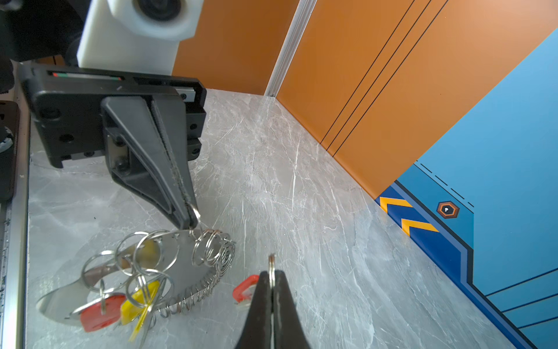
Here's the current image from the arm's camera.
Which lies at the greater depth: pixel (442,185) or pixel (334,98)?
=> pixel (334,98)
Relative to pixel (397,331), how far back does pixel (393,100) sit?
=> 0.244 m
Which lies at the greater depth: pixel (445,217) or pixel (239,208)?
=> pixel (445,217)
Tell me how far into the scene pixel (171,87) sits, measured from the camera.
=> 0.143 m
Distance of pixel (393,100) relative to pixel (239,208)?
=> 0.539 m
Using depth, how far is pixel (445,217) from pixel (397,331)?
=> 0.347 m
